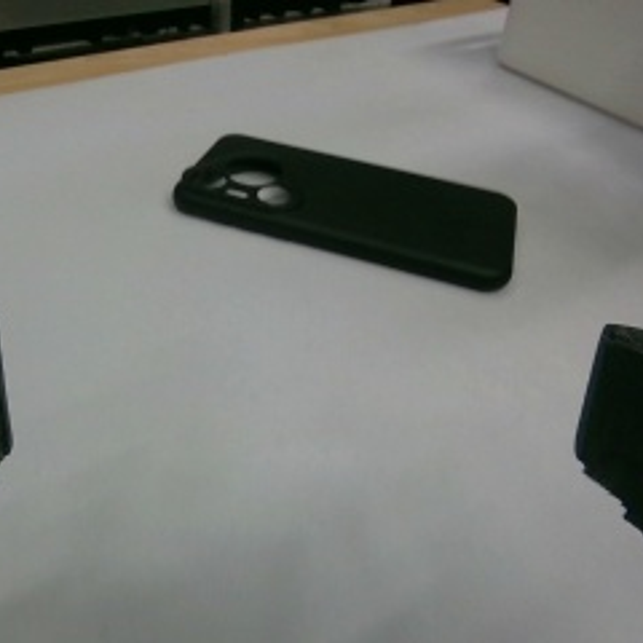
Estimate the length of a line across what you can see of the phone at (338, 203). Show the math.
Physical span ≈ 16.2 cm
Edge pixels: (191, 167), (514, 248)
Span in pixels = √((514 - 191)² + (248 - 167)²) = 333 px
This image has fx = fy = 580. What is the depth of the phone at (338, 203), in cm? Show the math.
Depth = focal length × physical span / span in pixels = 580 × 16.2 / 333 = 28.2 cm
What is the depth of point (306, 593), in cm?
16.2
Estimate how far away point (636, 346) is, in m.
0.080
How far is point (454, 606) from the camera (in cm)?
16.1
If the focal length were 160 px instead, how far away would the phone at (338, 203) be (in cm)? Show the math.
Depth = focal length × physical span / span in pixels = 160 × 16.2 / 333 = 7.8 cm
